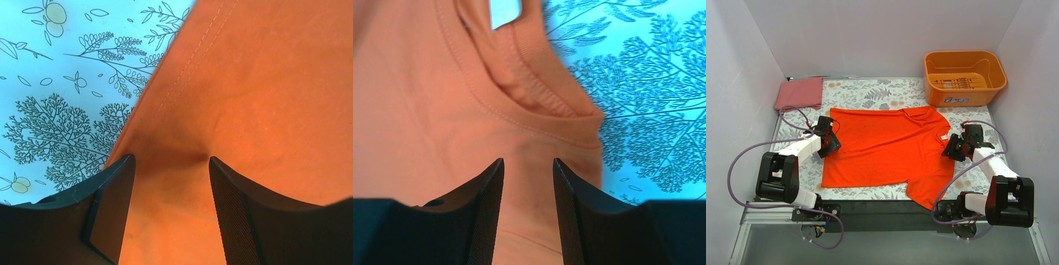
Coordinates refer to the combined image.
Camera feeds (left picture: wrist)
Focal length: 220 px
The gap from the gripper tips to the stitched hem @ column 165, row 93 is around 46 millimeters.
